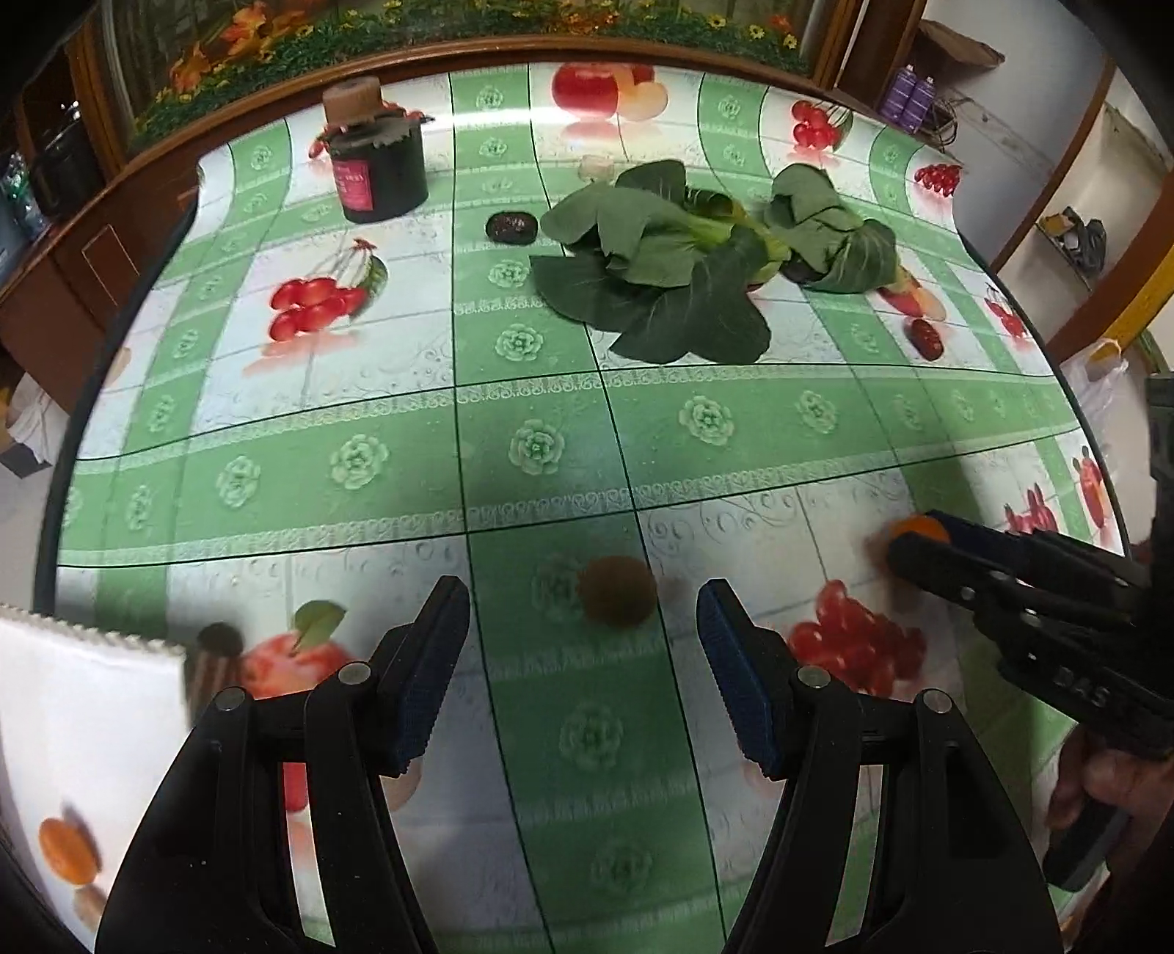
Seen from the wrist camera, is moving the small brown fruit near column 616, row 591 toward the dark jar a move to the right or to the left?
Left.
which way does the dark wrinkled fruit near column 511, row 227 move in the image to get to the small brown fruit near column 616, row 591, up or down?
Down.
Judging by the image, which way, down or up, should the small brown fruit near column 616, row 591 go to reach the dark jar?
Up.
Can you tell me if the small brown fruit near column 616, row 591 is narrow enough for a gripper that opens to 40 millimeters? Answer yes or no.
Yes.
